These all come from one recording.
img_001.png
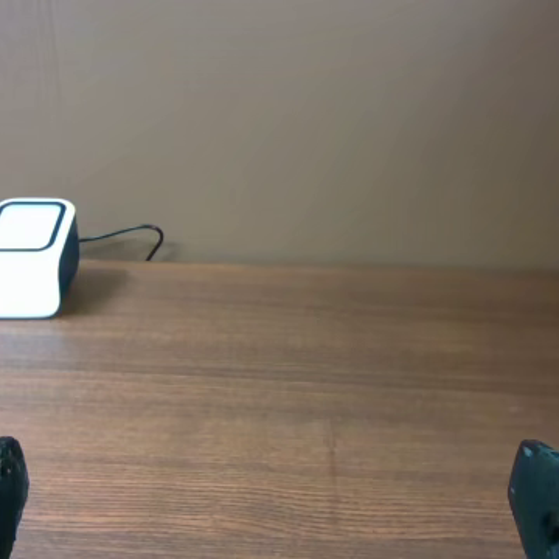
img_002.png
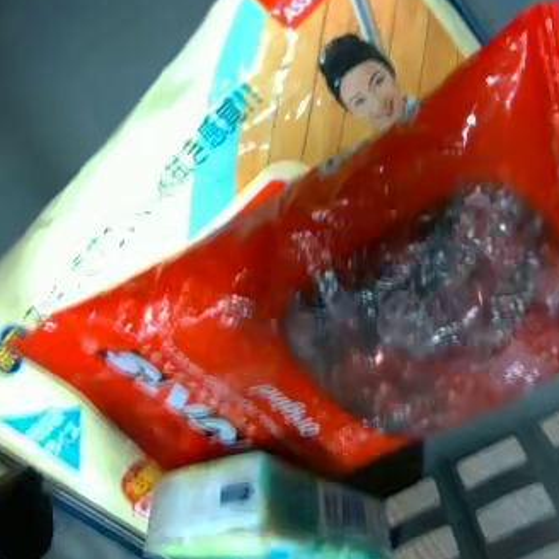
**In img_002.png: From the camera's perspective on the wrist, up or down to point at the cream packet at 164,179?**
up

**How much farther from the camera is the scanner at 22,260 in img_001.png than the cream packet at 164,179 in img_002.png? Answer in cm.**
32.2 centimeters

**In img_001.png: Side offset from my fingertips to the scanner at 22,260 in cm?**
23.5 centimeters to the left

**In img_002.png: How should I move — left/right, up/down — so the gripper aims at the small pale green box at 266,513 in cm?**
1.7 centimeters to the left and 5.2 centimeters down

